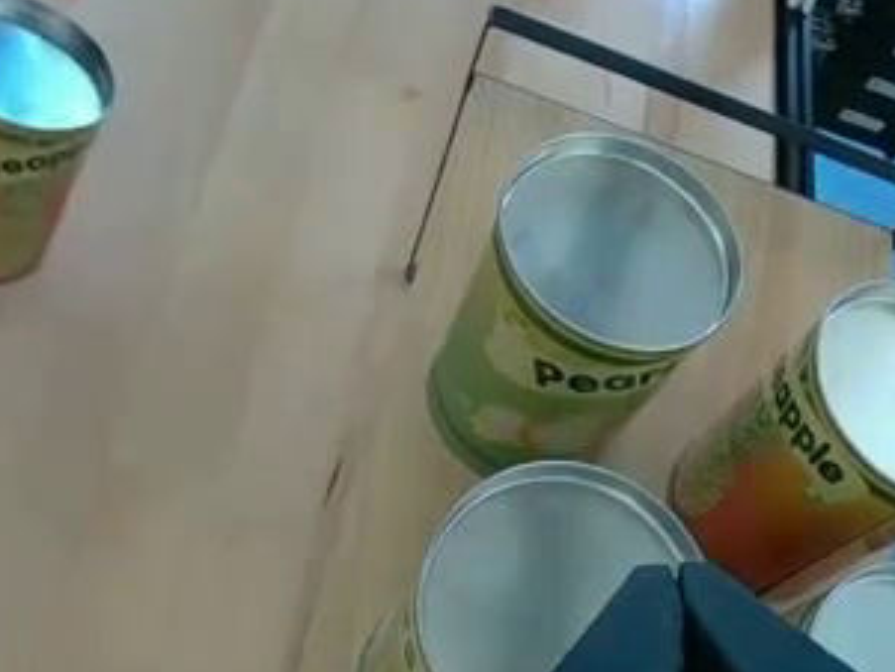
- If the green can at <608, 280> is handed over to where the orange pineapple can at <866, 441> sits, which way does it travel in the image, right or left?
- Right.
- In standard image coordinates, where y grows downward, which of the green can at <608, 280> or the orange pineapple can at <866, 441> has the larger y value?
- The orange pineapple can.
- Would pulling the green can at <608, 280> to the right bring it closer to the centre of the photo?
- No.
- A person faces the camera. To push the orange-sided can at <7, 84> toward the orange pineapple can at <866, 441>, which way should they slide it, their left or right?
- Left.
